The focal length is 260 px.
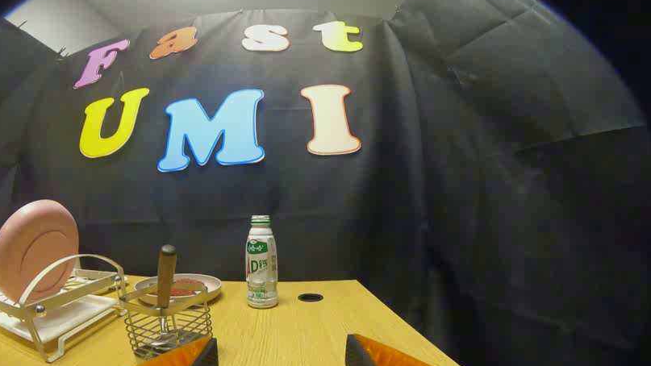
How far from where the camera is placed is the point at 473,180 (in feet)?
2.025

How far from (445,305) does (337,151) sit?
0.603 metres

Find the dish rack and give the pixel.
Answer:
[37,302]

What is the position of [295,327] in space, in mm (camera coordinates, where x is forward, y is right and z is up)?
(339, -40, -247)

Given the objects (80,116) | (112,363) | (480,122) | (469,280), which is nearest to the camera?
(112,363)

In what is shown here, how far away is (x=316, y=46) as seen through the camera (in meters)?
0.915

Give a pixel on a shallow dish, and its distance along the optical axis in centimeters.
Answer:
(195,284), 51.1 centimeters

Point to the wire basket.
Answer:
(167, 323)

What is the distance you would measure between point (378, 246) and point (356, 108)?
50.5cm

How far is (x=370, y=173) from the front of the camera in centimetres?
79.4

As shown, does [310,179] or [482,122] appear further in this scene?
[310,179]

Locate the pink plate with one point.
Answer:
[35, 248]

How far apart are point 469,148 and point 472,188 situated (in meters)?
0.122

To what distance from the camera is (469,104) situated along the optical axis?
64.4cm

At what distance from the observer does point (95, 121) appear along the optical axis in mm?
714

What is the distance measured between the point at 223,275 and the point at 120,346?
0.469 meters

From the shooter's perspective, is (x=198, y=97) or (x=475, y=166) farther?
(x=198, y=97)

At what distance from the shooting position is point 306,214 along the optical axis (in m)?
0.735

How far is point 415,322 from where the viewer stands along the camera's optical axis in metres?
0.707

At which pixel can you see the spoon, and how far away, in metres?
[165, 275], 0.165 metres

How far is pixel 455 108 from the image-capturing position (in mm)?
697

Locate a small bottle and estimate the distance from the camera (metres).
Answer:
(262, 262), 0.445 metres

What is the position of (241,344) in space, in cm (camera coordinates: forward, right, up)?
(26.8, -10.5, -23.7)
